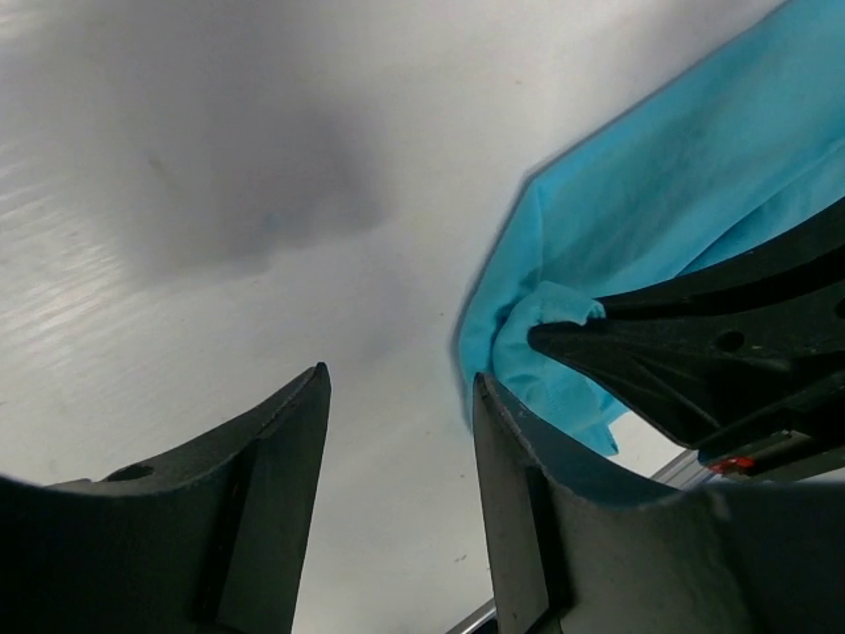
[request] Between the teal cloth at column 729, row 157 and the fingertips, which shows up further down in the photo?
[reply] In the photo, the fingertips appear further down.
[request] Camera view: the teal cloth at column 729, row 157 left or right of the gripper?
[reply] Going by the photo, right.
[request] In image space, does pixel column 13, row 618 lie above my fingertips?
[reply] No.
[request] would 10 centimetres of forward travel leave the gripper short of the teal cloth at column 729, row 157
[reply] Yes.
